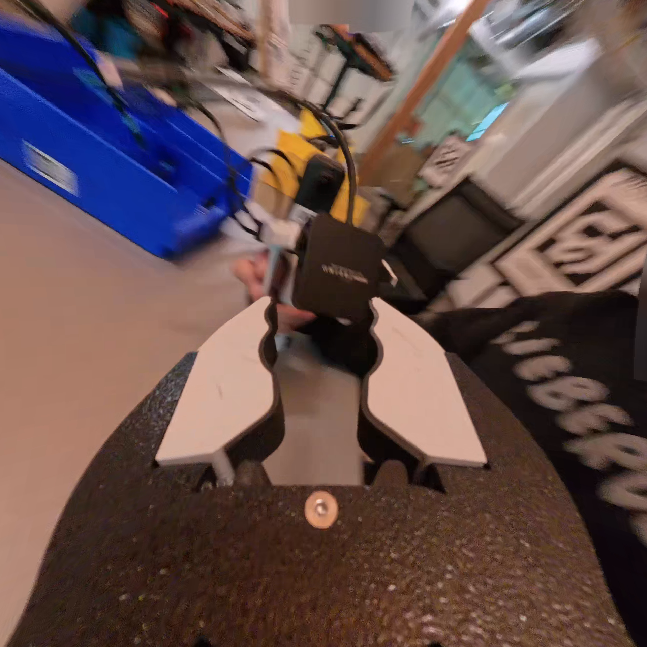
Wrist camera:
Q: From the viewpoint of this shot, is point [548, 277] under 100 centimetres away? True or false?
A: True
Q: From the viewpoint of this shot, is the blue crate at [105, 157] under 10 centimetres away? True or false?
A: False
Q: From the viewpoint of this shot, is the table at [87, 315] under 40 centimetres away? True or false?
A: True
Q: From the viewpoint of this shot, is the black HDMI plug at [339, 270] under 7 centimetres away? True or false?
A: False
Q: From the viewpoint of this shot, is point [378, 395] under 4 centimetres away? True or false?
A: False
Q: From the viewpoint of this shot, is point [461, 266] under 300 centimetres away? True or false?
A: True
